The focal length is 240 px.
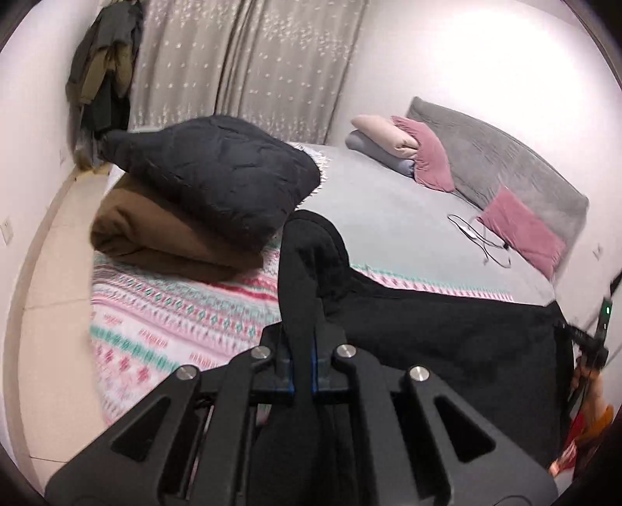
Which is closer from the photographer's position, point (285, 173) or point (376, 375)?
point (376, 375)

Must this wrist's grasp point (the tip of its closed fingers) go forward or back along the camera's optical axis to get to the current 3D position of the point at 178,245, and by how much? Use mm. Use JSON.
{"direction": "forward", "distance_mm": 175}

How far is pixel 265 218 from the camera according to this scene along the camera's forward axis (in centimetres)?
34.2

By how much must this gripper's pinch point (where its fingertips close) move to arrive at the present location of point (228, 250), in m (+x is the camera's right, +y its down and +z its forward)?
(-0.114, -0.029, 0.212)

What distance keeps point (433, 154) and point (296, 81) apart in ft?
4.33

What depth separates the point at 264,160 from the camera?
1.264ft

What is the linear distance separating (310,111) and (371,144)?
0.89 m

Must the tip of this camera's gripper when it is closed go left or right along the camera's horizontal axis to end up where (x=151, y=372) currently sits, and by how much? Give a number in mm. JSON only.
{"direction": "left", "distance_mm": 170}

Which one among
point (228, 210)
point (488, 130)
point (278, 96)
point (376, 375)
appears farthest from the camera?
point (278, 96)

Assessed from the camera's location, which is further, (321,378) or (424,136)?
(424,136)

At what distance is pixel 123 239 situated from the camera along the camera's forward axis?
28.8 centimetres

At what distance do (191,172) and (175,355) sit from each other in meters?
0.24

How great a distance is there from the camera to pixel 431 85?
144.3 cm

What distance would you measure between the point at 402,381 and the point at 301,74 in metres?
2.27

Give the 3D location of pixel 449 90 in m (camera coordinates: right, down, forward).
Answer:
(1.170, -1.268, 1.346)

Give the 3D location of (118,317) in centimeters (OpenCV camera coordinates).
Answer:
(-24.0, 9.1, 22.4)

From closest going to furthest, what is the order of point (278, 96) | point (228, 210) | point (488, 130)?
point (228, 210)
point (488, 130)
point (278, 96)

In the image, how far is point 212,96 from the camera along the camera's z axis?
4.881 feet

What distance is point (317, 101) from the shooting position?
1.98 meters

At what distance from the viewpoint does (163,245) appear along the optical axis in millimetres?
299

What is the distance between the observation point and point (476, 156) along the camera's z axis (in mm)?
1324

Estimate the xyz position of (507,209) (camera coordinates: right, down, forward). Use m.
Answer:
(1.323, -0.242, 1.115)

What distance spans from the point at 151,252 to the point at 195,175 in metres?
0.14

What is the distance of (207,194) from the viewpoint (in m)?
0.30

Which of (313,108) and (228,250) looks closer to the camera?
(228,250)

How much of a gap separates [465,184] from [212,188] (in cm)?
177.4

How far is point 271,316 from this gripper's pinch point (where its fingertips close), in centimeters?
21.4
